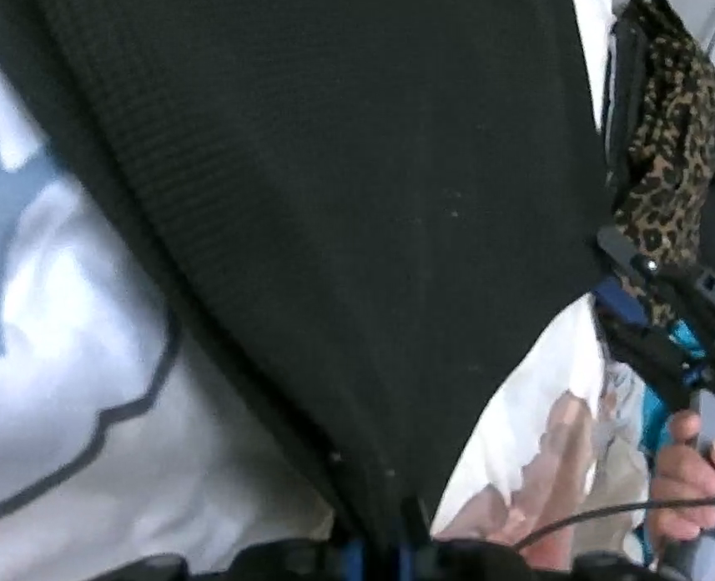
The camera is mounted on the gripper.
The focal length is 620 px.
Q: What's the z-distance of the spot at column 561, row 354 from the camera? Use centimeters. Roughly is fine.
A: Somewhere near 33 cm.
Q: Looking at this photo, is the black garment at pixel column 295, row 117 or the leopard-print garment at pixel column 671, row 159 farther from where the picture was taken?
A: That would be the leopard-print garment.
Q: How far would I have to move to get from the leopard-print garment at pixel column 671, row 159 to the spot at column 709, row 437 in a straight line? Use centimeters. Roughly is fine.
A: Somewhere around 22 cm.
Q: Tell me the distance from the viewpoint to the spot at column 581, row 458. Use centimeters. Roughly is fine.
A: Roughly 34 cm.
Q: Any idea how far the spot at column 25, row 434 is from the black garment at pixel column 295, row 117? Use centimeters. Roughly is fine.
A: They're about 10 cm apart.
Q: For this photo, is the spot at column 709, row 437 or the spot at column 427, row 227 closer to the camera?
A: It looks like the spot at column 427, row 227 is nearer.
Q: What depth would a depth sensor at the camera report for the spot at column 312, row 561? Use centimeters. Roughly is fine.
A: 10 cm.
